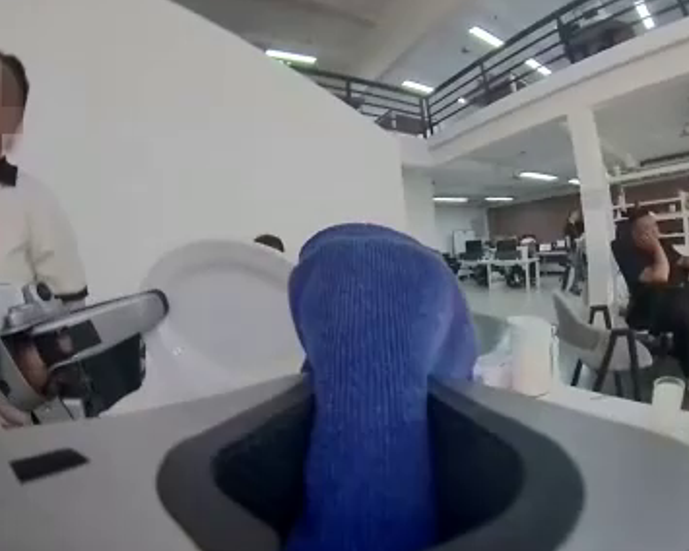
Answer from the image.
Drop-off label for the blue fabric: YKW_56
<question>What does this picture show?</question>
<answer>A blue ribbed cloth is held up close to your camera at the gripper, with a white plate behind it and an open office in the background.</answer>
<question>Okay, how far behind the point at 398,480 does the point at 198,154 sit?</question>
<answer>1.57 m</answer>
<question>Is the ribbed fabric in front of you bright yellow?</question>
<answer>No, the ribbed fabric is blue.</answer>
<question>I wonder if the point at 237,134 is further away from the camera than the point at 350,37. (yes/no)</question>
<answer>No</answer>
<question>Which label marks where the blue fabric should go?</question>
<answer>YKW_56</answer>
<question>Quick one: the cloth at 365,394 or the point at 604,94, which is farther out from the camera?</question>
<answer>The point at 604,94</answer>
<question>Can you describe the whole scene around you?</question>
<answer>A blue ribbed fabric item is at your gripper, in front of a round white plate and a plain white wall. A person in a light top stands at the left near another gripper-like device, and someone in dark clothes sits at the right. Behind them is a bright office with desks, chairs and a railed upper level.</answer>
